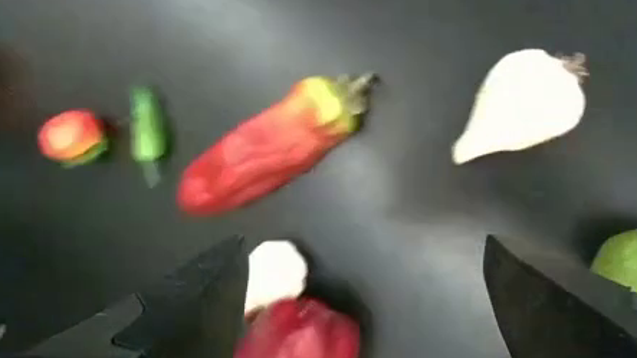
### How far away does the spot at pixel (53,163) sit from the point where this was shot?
Approximately 35.5 cm

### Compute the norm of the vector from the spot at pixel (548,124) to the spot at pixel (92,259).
Approximately 31.3 cm

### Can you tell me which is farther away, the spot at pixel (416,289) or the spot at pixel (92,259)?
The spot at pixel (92,259)

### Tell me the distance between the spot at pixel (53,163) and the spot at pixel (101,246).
Approximately 7.5 cm

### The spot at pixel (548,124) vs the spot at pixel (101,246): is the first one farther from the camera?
No

